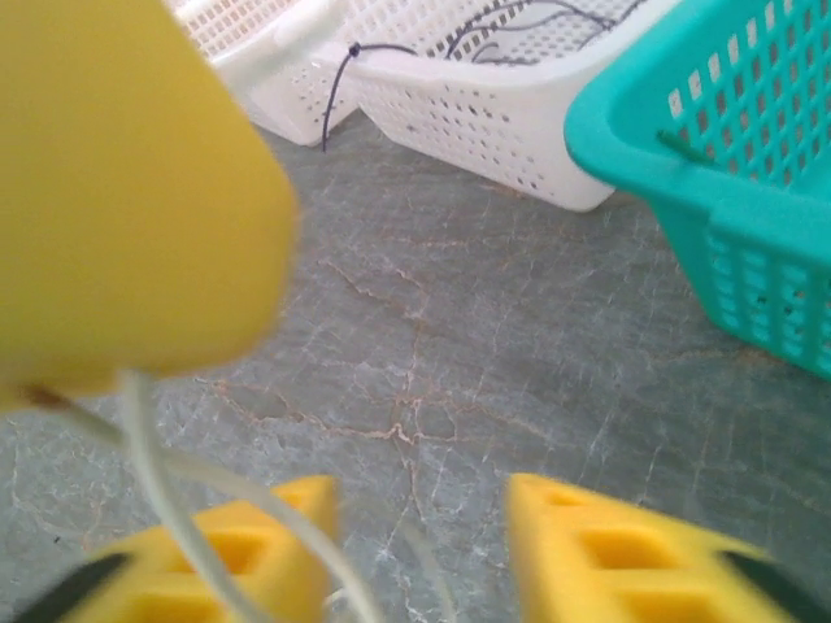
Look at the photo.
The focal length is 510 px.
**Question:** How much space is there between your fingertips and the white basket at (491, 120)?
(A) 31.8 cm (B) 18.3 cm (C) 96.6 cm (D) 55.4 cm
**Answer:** B

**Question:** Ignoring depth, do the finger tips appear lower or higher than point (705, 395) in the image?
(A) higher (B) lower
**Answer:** B

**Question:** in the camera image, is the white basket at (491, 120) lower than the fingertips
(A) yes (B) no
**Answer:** B

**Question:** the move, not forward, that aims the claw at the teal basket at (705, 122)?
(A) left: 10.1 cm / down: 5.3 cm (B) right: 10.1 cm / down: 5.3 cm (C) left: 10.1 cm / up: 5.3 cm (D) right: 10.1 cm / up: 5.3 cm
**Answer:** D

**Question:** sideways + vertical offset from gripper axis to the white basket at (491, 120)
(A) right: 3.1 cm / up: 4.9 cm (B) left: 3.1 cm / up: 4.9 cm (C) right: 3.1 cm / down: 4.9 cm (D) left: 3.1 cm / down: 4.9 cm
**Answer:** A

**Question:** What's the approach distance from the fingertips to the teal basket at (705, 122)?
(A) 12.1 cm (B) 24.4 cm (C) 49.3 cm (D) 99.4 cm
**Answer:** A

